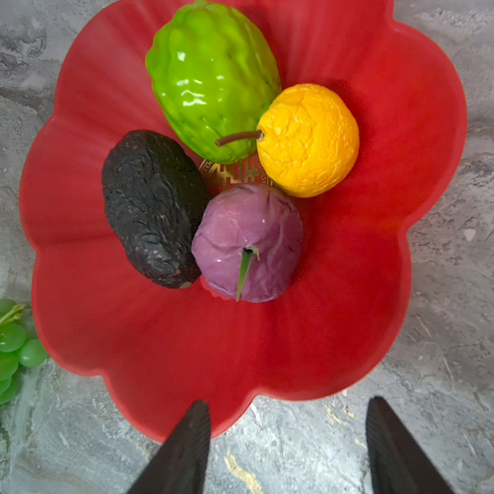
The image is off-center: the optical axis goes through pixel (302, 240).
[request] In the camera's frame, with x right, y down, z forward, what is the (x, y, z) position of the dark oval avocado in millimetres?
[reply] [-67, -21, 162]
